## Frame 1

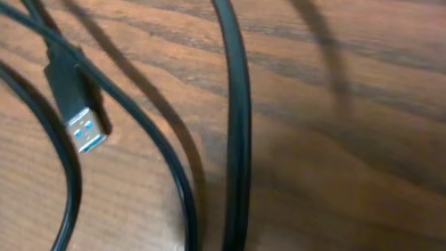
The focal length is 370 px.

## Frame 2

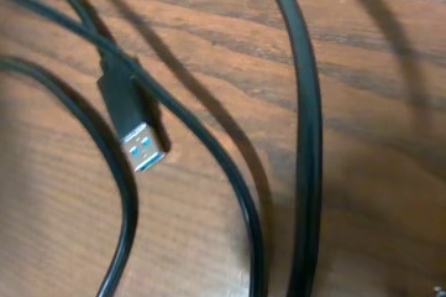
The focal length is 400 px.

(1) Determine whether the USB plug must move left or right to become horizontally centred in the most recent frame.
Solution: Right
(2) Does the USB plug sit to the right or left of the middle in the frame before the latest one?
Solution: Left
